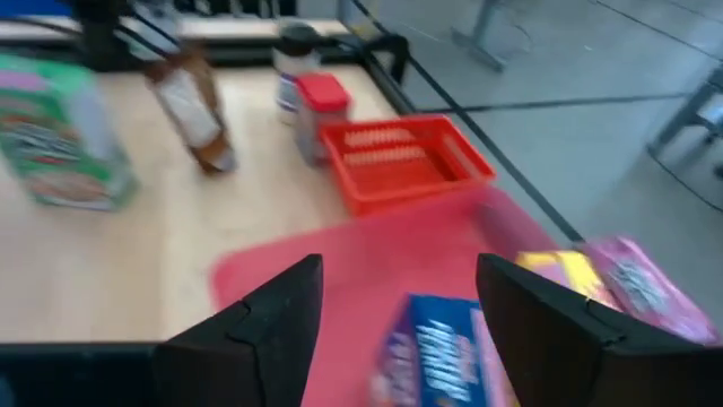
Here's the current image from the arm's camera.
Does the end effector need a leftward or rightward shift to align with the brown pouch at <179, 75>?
The brown pouch at <179, 75> is positioned to the gripper's left.
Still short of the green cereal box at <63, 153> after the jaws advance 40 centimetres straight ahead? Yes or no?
No.
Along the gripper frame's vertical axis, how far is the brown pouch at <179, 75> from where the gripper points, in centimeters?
In the gripper frame, the vertical correction needed to align with the brown pouch at <179, 75> is 5.2 centimetres up.
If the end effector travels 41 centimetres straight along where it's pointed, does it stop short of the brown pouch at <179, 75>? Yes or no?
No.
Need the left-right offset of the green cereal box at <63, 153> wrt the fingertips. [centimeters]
The off-center distance of the green cereal box at <63, 153> from the gripper centerline is 24.7 centimetres to the left.
